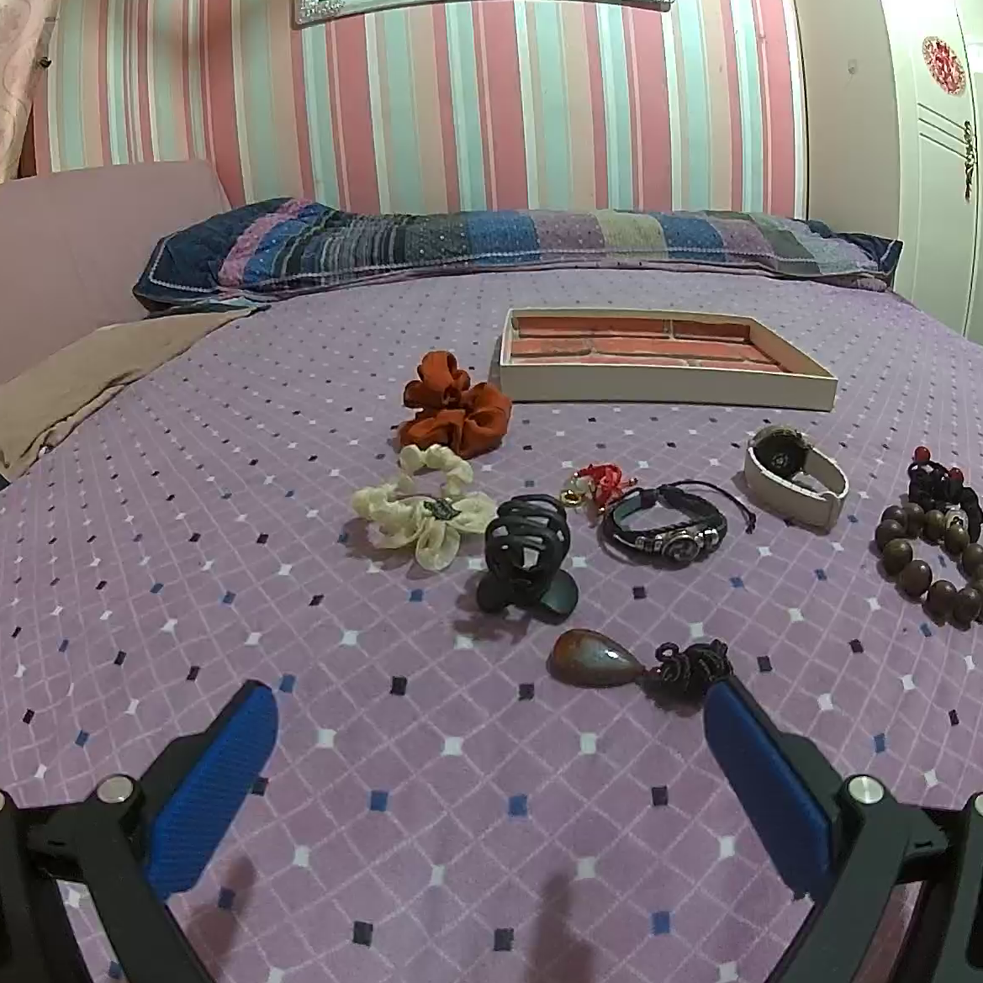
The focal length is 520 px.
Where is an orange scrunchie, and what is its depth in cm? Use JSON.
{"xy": [466, 418], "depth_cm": 35.9}
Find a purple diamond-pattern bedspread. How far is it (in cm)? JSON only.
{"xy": [475, 858], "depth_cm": 15.4}
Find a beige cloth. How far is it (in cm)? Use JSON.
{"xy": [110, 350], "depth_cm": 76.3}
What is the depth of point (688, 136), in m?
1.394
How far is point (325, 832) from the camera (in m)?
0.160
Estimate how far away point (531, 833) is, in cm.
16.0
